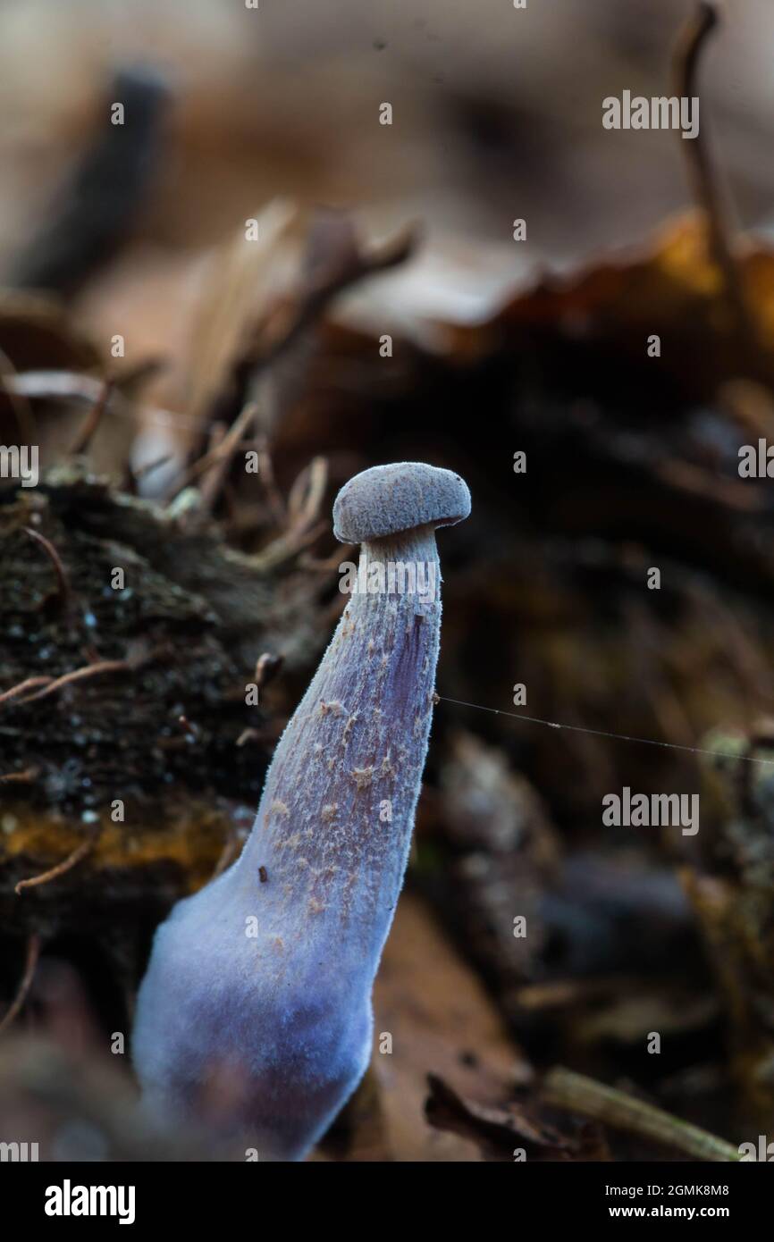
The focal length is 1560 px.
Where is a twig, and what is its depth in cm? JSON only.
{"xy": [633, 1115], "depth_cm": 15.3}
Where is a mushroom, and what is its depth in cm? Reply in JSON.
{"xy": [312, 855], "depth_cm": 13.4}
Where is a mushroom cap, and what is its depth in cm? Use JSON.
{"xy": [399, 500], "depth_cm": 12.8}
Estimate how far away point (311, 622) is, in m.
0.164
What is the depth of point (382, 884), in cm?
13.5
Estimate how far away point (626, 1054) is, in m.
0.173
